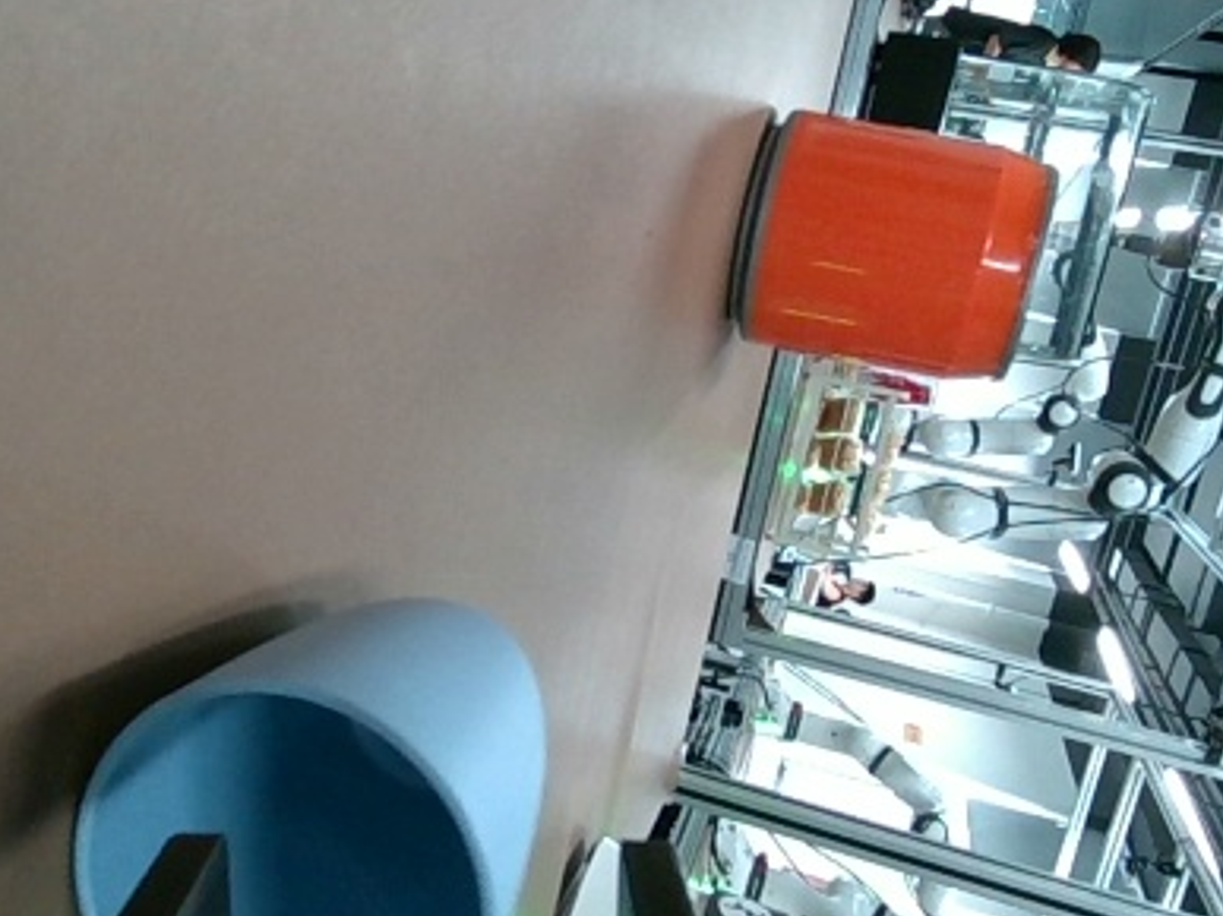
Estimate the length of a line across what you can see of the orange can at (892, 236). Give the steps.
Physical span: about 17.2 cm
Edges: (870, 361), (912, 131)
Apparent span = sqrt((912 - 870)^2 + (361 - 131)^2) = 234 px
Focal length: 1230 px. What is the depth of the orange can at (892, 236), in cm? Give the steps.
Distance from the camera = focal length * physical span / apparent span = 1230 * 17.2 / 234 = 90.4 cm
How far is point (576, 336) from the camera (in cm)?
49.1
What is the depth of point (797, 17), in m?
0.950
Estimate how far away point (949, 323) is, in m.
0.893
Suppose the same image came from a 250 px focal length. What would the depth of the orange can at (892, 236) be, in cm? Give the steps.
Distance from the camera = focal length * physical span / apparent span = 250 * 17.2 / 234 = 18.4 cm
